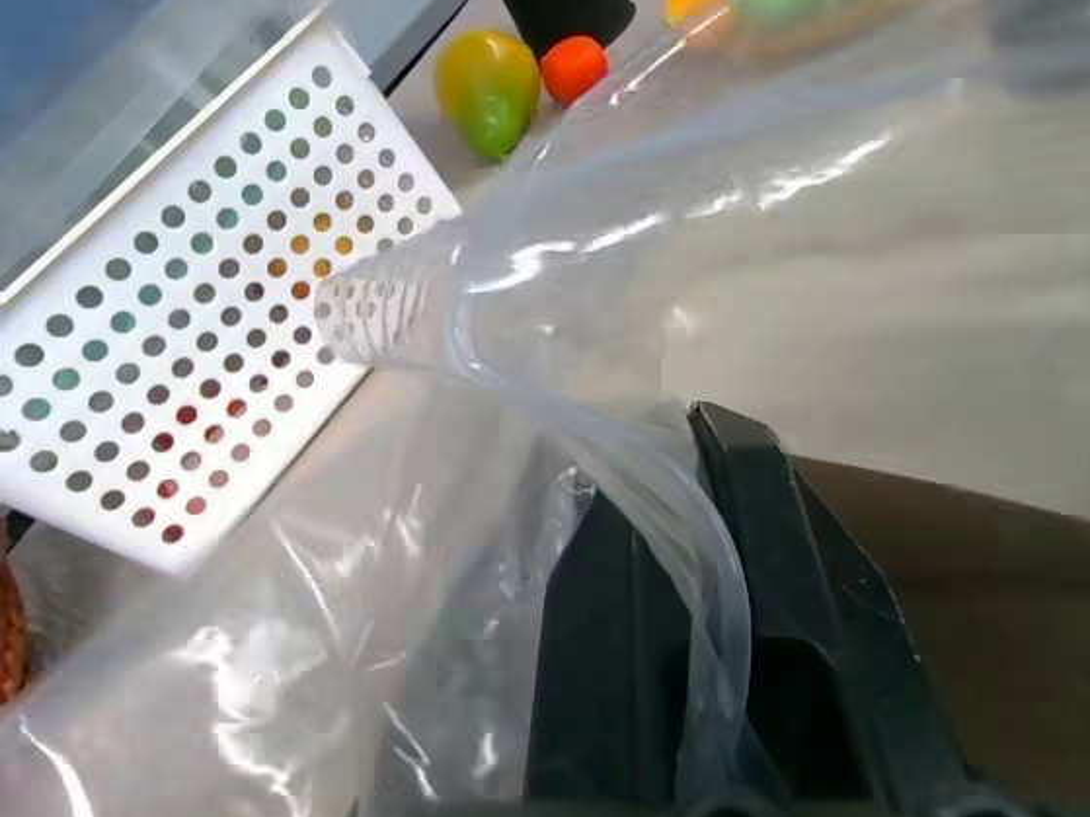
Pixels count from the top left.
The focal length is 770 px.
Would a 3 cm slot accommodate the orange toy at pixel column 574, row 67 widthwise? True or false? false
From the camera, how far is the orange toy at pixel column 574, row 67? ~0.460 m
